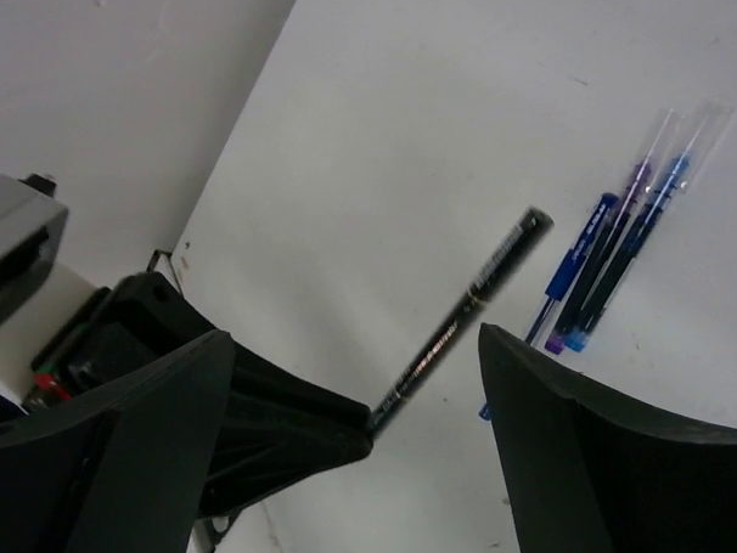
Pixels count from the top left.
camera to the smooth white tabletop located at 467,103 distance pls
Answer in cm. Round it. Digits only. 35
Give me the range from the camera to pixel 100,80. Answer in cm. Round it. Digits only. 54
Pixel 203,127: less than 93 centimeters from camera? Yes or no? Yes
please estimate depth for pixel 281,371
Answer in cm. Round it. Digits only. 22
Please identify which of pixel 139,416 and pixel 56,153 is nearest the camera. pixel 139,416
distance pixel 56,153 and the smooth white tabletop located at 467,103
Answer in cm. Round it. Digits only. 49
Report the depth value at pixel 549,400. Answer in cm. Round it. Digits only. 9
